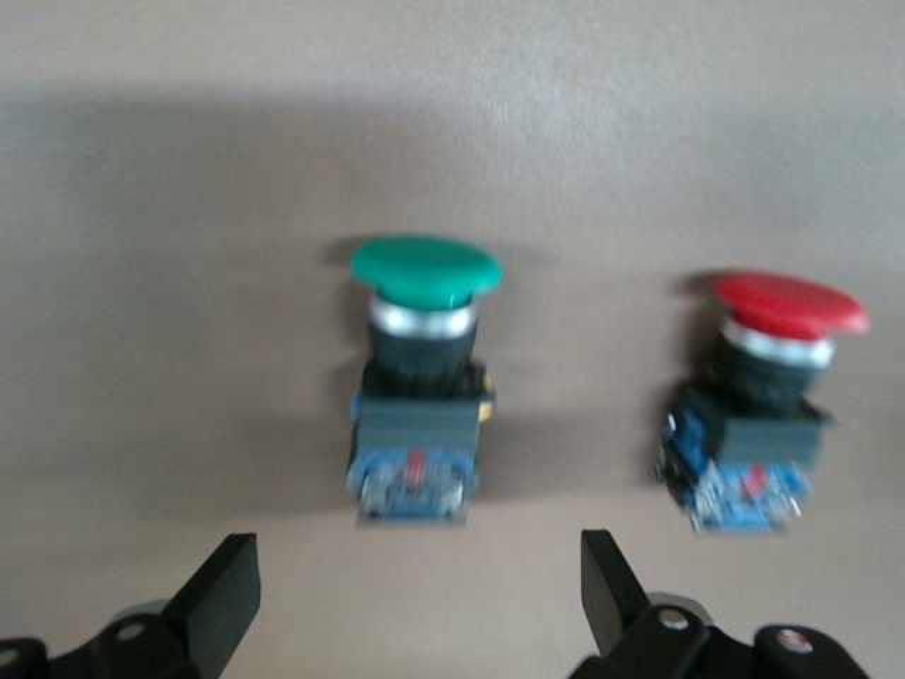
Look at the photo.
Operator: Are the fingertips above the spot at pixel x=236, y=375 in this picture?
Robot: No.
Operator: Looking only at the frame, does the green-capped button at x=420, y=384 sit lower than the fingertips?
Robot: No.
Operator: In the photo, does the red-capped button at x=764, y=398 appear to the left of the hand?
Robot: No.
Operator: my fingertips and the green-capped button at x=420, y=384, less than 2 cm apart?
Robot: No.
